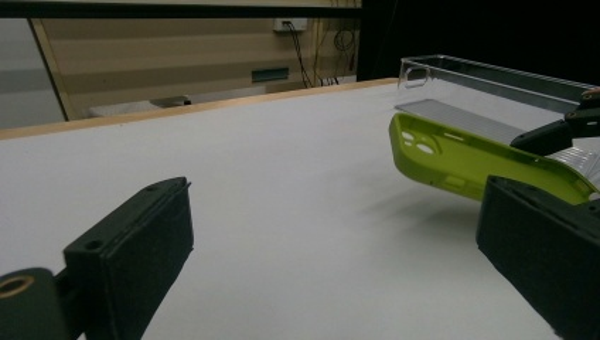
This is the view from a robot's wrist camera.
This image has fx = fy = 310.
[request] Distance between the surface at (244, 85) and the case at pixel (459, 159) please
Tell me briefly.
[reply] Close to 146.1 cm.
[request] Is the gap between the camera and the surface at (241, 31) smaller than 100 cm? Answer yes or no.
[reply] no
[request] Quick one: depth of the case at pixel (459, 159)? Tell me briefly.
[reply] 21.9 cm, roughly.
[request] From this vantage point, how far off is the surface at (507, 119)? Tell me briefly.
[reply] Approximately 42.2 cm.
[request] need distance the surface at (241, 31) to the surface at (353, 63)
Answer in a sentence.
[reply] The distance is about 72.1 cm.
